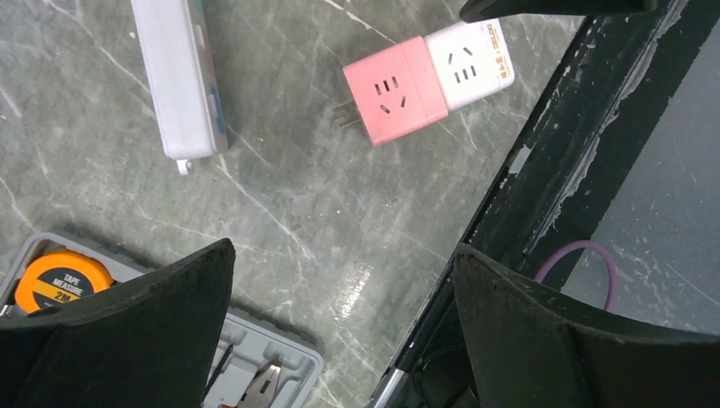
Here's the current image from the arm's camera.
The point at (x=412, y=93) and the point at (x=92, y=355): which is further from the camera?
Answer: The point at (x=412, y=93)
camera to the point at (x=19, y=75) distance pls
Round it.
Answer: 27 cm
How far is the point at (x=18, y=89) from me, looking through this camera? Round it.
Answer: 27 cm
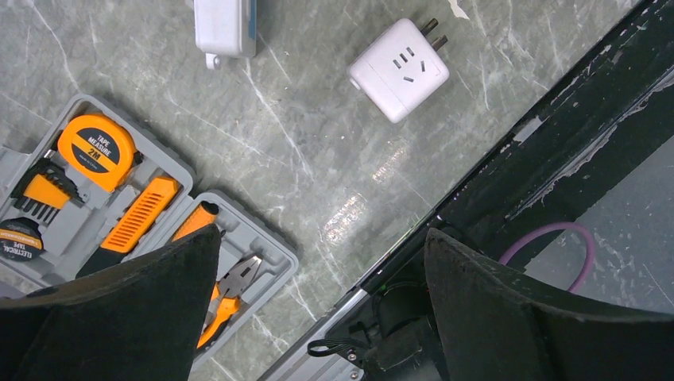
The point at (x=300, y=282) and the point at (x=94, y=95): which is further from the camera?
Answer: The point at (x=300, y=282)
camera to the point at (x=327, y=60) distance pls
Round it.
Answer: 30 cm
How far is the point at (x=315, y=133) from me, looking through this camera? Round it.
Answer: 33 cm
